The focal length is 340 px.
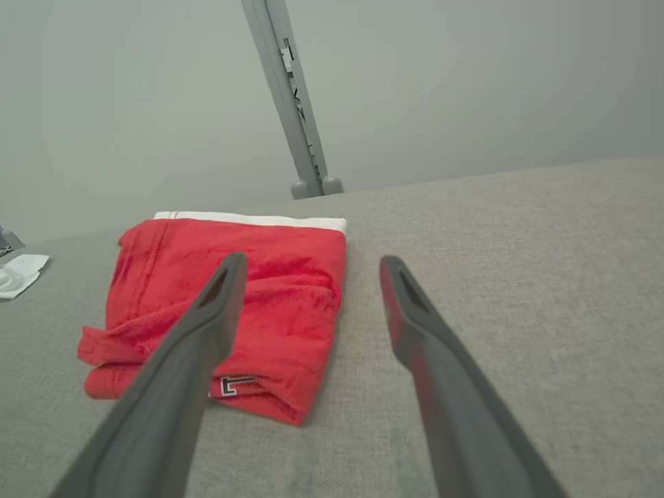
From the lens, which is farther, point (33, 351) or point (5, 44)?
point (5, 44)

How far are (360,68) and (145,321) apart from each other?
1.731ft

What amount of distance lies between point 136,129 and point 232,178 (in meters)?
0.222

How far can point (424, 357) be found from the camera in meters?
0.076

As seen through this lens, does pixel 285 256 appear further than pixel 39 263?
No

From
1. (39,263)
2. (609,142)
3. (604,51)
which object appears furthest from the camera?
(609,142)

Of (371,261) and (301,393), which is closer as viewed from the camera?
(301,393)

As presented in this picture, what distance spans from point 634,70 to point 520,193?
0.396m

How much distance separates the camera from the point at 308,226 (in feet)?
0.874

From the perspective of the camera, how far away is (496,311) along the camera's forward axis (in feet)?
0.700

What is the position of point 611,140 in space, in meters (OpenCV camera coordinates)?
(0.466, -0.182, 0.568)

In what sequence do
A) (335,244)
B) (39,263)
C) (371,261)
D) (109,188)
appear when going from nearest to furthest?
(335,244)
(371,261)
(39,263)
(109,188)

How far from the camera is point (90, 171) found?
2.544ft

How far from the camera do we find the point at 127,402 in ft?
0.195

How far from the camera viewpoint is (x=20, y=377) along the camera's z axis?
10.27 inches

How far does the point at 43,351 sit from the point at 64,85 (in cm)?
63.2

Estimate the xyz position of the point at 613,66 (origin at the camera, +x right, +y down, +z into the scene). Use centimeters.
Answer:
(42.2, -27.3, 50.2)

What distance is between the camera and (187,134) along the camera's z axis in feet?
2.235

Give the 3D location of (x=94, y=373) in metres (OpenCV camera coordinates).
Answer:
(-0.135, 0.071, 0.184)

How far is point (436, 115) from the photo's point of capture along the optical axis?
589 millimetres

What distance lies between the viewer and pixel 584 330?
19.2 cm

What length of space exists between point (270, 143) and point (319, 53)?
0.628ft

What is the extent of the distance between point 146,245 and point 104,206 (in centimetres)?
77.4
